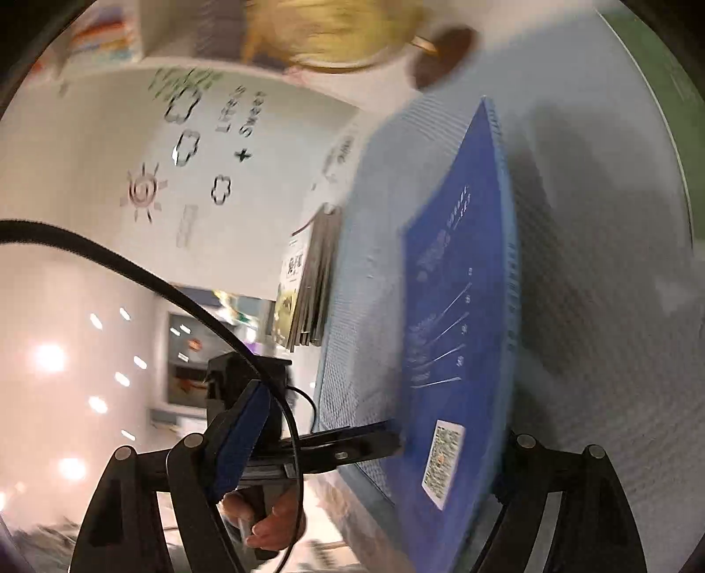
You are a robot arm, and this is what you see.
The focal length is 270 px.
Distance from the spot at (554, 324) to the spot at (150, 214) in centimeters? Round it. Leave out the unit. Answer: 170
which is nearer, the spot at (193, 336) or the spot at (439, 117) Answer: spot at (439, 117)
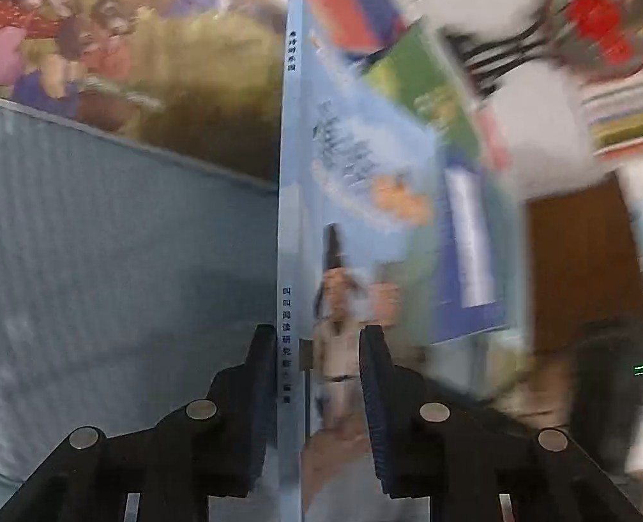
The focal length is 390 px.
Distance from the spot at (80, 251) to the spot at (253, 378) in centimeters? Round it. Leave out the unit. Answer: 7
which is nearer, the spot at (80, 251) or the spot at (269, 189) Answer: spot at (80, 251)
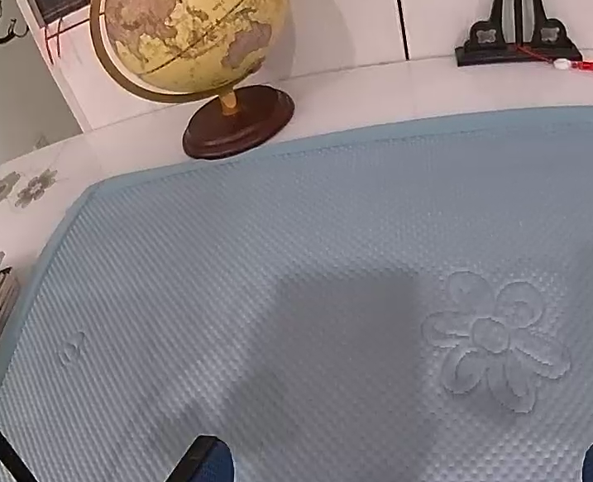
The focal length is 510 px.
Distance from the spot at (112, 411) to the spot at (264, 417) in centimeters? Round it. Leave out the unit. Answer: 13
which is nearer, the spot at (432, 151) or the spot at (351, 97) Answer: spot at (432, 151)
